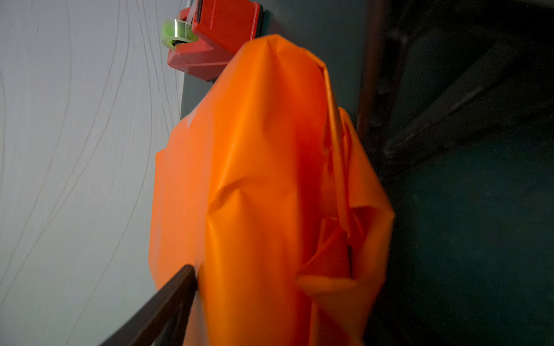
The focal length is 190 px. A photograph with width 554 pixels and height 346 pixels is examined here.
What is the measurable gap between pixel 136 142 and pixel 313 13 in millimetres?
448

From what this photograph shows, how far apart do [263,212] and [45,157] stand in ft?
1.656

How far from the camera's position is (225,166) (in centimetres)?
6.6

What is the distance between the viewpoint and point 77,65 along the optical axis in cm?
38.5

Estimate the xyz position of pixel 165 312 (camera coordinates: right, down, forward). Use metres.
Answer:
(-0.037, 0.047, 0.066)

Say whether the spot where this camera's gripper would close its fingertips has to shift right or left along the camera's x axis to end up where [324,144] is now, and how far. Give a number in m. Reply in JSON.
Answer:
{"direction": "right", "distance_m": 0.019}

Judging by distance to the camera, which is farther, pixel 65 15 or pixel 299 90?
pixel 65 15

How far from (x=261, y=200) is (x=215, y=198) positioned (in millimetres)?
15

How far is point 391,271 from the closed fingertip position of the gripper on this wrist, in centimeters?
6.0

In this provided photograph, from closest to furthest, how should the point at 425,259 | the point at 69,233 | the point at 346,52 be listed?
the point at 425,259
the point at 346,52
the point at 69,233

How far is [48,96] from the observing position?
0.359 metres

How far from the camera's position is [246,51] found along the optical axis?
0.255 ft

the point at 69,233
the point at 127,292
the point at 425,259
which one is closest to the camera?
the point at 425,259

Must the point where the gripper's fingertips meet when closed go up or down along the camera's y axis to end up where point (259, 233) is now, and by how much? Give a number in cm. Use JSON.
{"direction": "up", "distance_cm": 3.0}

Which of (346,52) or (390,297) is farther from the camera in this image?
(346,52)

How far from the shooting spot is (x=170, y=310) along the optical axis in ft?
0.226

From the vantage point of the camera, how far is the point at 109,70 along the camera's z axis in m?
0.416

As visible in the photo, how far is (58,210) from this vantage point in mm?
359

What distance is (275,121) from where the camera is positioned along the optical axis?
2.69 inches

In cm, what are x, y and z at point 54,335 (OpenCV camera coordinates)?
(-39.2, 28.2, 34.5)

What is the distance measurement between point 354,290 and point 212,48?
235 millimetres

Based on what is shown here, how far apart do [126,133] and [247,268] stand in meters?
0.494

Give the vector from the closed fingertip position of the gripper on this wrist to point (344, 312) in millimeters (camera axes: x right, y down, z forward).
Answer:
(24, -7, -31)

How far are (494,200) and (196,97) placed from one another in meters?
0.426

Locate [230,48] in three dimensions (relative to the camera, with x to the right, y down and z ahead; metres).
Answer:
(-0.046, -0.116, 0.203)

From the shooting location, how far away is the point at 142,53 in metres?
0.456

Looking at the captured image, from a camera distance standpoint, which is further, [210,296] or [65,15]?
[65,15]
